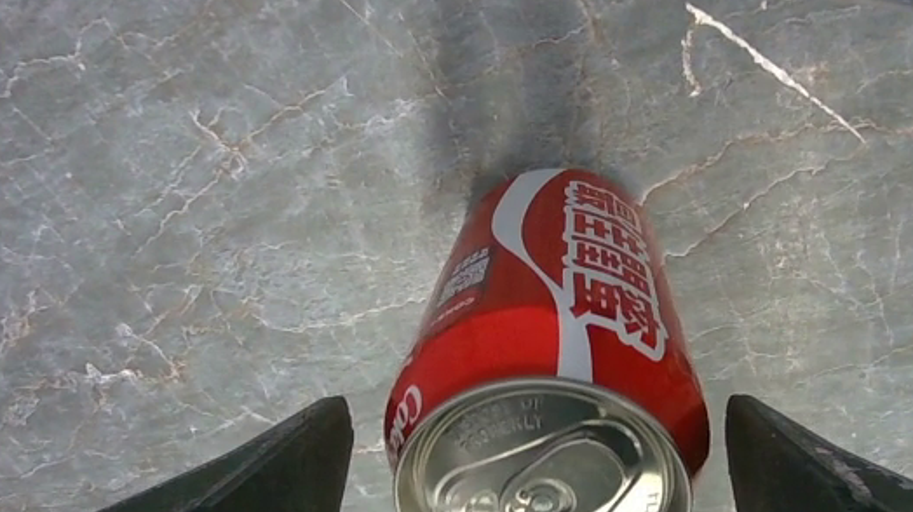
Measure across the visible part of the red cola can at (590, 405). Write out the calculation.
Actual size ~ 5.9 cm
Opposite edges: (419, 333), (708, 455)
Apparent size = sqrt((708 - 419)**2 + (455 - 333)**2) = 314 px
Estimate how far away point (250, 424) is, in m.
0.26
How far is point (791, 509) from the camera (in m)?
0.11
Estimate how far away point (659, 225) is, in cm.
21.8
